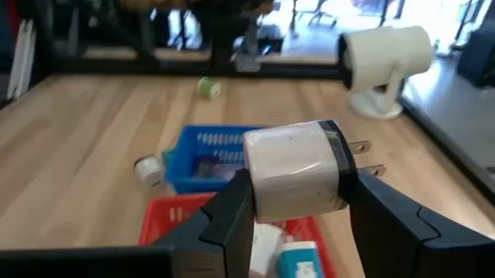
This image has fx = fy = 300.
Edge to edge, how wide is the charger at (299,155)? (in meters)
around 0.035 m
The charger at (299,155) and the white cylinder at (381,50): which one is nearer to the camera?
the charger
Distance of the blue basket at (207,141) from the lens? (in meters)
around 0.404 m
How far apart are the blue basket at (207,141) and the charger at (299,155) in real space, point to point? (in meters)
around 0.316 m
